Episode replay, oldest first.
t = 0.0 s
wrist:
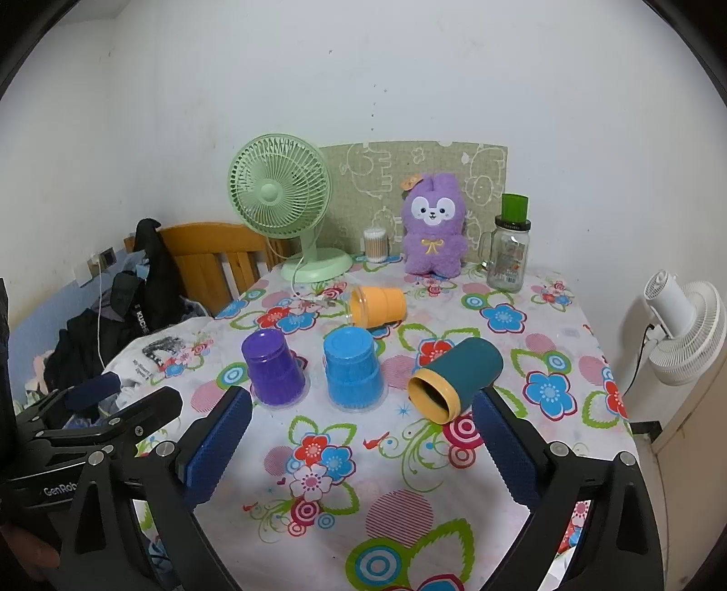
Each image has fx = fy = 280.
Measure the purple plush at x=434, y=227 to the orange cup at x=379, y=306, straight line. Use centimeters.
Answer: 23.5 centimetres
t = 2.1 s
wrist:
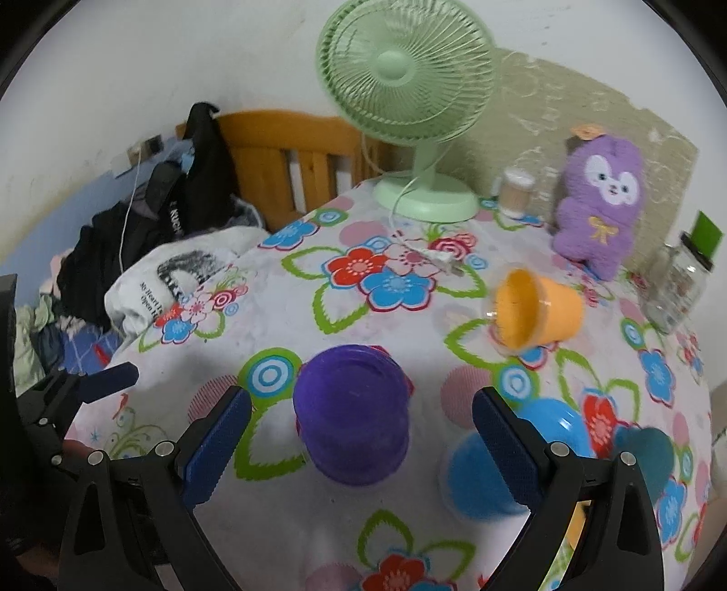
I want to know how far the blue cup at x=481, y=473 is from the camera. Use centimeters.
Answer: 11.9 centimetres
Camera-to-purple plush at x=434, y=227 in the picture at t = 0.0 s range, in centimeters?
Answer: 53.1 centimetres
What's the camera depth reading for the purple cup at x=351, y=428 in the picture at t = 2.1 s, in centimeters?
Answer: 10.9 centimetres
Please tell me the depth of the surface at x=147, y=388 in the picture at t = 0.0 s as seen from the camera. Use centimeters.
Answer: 34.3 centimetres
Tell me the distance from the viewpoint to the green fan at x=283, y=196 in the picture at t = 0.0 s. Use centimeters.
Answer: 46.9 centimetres
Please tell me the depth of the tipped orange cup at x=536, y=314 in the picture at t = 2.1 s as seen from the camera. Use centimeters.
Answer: 19.6 centimetres
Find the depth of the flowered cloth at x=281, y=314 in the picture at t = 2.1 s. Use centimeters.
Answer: 25.8 centimetres
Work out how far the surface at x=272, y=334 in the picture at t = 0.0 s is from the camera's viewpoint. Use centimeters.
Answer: 31.1 centimetres
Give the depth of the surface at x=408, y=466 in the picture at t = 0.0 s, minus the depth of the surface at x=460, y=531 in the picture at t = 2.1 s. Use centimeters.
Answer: 11.1 centimetres
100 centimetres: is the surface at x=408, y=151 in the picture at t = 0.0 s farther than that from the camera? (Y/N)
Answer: N
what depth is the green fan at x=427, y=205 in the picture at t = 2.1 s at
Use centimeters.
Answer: 36.7 centimetres
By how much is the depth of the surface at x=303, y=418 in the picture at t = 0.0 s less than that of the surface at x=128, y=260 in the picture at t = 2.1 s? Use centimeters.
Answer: 31.7 centimetres
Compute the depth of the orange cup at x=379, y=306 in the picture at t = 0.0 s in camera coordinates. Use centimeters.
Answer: 40.6 centimetres
